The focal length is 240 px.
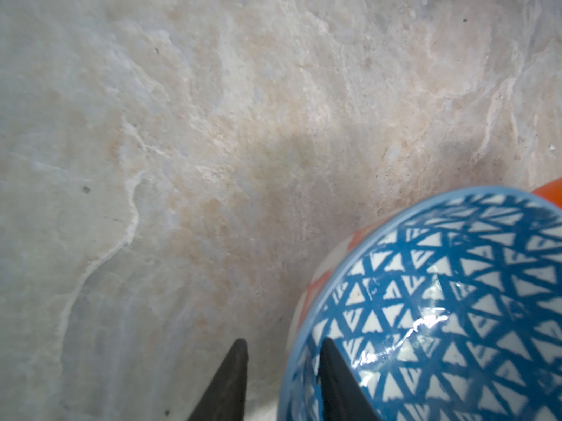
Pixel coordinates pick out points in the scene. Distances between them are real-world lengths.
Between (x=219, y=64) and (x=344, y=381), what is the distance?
128mm

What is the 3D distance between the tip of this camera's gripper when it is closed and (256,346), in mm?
20

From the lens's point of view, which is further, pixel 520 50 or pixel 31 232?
pixel 520 50

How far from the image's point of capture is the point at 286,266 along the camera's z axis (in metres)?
0.116

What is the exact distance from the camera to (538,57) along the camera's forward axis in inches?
8.13

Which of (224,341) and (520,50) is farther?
(520,50)

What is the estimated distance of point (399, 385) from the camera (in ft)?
0.365

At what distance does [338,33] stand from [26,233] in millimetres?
168

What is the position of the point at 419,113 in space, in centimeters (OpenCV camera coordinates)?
(9.0, -5.9, 15.4)

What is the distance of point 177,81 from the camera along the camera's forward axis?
10.5cm

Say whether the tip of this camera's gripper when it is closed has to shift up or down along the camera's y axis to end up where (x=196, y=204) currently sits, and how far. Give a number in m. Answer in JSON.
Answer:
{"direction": "up", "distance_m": 0.055}

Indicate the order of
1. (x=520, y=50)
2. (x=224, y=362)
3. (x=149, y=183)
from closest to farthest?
1. (x=224, y=362)
2. (x=149, y=183)
3. (x=520, y=50)

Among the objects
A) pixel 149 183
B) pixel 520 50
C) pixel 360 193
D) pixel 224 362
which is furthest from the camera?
pixel 520 50

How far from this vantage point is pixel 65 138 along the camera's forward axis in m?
0.090

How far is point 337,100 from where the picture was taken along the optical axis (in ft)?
0.435

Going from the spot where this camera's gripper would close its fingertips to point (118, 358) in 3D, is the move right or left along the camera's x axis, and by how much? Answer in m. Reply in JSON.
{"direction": "left", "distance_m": 0.063}

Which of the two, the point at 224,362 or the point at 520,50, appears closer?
the point at 224,362

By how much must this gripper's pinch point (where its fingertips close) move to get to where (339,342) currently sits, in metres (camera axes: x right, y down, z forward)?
(0.026, 0.003, 0.013)

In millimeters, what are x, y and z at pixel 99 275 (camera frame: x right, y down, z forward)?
(-70, 24, 91)

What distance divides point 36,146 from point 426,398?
194 millimetres

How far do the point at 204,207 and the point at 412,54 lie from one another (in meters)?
0.159

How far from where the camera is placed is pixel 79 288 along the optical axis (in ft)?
0.291

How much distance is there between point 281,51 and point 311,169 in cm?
5.9

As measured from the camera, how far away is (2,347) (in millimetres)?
80

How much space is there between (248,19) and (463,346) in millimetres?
186

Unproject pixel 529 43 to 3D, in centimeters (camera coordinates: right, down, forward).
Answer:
(21.3, -13.3, 20.3)

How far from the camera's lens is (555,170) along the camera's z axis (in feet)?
0.675
